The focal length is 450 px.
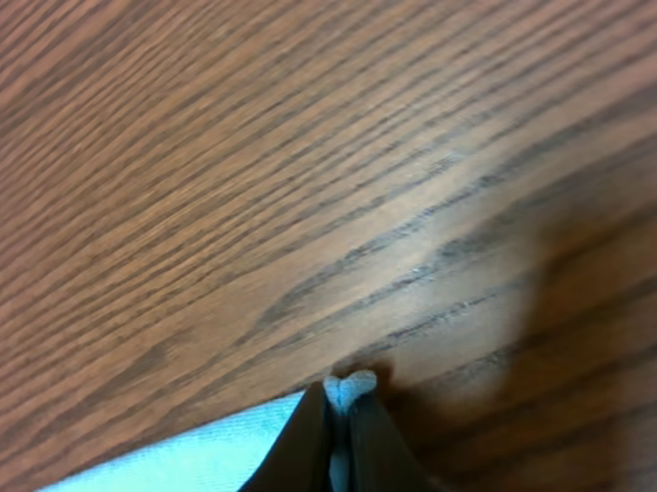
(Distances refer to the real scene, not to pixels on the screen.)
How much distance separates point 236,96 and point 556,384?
0.318 ft

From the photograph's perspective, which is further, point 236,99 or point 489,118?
point 236,99

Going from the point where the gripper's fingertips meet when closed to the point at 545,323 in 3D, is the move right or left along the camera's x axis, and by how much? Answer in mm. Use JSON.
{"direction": "right", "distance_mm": 40}

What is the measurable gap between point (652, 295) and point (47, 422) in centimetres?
16.1

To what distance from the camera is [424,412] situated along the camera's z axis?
94mm

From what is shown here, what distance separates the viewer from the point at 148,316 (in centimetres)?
12.1

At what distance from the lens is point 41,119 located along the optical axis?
136 millimetres

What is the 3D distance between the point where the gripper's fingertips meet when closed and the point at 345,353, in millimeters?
12

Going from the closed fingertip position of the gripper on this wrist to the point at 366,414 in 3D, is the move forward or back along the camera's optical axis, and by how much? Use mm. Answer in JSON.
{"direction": "back", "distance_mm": 20}

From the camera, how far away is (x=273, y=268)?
107 millimetres

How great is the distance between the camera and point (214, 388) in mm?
113

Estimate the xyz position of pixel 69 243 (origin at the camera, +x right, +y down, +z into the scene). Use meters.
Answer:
(-0.076, -0.001, 0.132)

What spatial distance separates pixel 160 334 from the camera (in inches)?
4.70

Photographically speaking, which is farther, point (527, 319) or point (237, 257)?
point (237, 257)

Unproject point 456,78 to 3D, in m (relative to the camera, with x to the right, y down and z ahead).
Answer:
(0.027, -0.035, 0.092)

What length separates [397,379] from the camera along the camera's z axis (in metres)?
0.096

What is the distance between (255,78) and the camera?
0.109 metres

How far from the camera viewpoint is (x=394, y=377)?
96mm

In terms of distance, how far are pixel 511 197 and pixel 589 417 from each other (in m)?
0.045

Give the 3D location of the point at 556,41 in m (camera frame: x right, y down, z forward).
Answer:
(0.045, -0.040, 0.085)

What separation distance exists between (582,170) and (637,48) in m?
0.024

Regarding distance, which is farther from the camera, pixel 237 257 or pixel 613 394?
pixel 237 257

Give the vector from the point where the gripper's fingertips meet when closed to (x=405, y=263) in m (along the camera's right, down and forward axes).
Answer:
(0.014, -0.031, 0.001)

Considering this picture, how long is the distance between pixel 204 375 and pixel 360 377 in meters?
0.045
